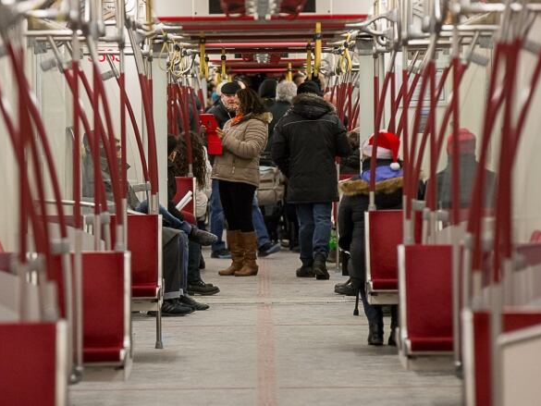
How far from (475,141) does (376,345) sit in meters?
4.37

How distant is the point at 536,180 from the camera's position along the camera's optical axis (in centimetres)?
993

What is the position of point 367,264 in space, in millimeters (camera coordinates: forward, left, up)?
(15613, -574, -366)

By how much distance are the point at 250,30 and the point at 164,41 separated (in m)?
0.93

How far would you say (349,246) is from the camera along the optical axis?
18.4m

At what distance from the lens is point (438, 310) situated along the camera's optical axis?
12849mm

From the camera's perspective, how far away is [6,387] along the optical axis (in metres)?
8.60

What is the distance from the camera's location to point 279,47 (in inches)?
1016

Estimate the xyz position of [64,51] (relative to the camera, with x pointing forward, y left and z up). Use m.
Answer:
(15.38, 1.20, 0.88)

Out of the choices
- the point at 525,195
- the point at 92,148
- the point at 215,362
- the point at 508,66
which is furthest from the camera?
the point at 215,362

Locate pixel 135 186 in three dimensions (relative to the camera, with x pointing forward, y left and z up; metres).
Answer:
(16.81, 0.86, 0.11)

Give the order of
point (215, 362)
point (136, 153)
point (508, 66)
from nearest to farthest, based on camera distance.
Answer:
point (508, 66) < point (215, 362) < point (136, 153)

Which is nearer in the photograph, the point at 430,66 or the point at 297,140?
the point at 430,66

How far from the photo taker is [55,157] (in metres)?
14.6

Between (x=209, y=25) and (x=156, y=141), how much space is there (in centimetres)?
114

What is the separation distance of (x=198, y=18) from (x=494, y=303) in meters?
11.2

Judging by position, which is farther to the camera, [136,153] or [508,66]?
[136,153]

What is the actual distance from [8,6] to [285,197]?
20.1 m

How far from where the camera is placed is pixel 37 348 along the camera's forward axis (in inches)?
337

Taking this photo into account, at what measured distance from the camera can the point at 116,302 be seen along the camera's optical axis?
40.7 feet

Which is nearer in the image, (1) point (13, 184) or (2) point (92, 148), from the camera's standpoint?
(1) point (13, 184)

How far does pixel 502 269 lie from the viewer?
8778 mm

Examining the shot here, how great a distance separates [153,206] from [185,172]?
6.40m
